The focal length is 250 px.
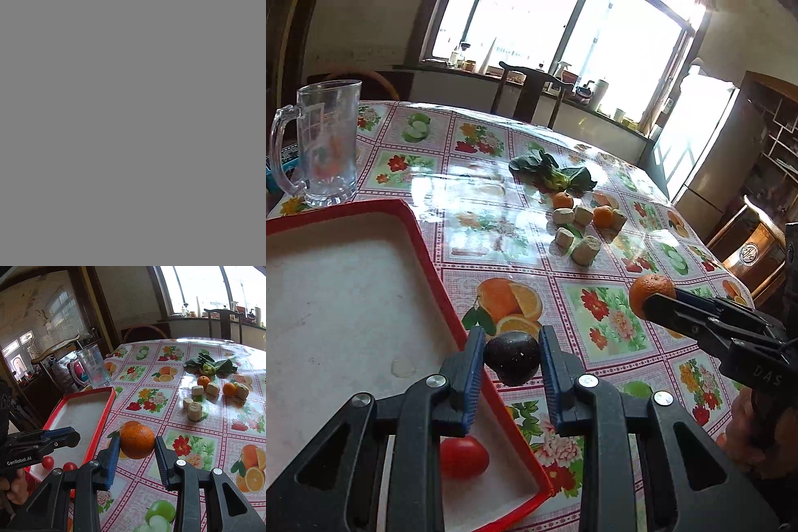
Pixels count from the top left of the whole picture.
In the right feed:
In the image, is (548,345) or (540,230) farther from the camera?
(540,230)

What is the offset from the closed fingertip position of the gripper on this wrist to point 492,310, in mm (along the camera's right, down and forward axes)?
(-24, 4, 95)

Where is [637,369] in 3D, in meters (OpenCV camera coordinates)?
(0.115, 0.109, 0.237)

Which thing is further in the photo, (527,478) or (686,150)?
(686,150)

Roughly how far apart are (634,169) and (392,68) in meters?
1.508

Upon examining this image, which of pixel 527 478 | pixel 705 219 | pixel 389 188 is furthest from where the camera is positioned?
pixel 705 219

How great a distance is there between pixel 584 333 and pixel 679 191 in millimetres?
1588

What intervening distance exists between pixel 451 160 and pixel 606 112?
5.499 feet

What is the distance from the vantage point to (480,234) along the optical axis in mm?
292

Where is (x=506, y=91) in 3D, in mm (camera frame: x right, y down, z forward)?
(-129, -1052, 1254)

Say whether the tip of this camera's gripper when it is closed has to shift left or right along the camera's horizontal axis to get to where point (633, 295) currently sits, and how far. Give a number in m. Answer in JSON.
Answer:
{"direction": "right", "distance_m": 0.082}

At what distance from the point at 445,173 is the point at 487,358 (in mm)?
329

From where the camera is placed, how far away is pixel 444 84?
1186mm

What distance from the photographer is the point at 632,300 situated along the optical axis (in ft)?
0.539

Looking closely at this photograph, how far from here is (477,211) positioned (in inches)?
12.63

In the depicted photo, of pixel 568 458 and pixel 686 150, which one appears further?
pixel 686 150

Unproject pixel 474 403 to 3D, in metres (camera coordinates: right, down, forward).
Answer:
(-0.019, 0.049, 0.078)

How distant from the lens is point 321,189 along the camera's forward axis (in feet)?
0.691

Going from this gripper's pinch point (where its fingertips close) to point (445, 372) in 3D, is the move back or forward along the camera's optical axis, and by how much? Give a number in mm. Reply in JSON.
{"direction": "back", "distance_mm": 47}

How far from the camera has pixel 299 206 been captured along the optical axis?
8.29 inches

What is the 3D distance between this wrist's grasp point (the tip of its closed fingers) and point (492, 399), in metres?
0.057

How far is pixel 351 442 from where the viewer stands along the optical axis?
0.042 metres

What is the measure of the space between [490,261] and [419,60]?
159.6 centimetres

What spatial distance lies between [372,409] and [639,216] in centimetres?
55.9

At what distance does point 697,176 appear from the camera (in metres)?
1.285

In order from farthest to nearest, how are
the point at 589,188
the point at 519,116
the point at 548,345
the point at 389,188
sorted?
the point at 519,116
the point at 589,188
the point at 389,188
the point at 548,345

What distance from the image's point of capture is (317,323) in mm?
144
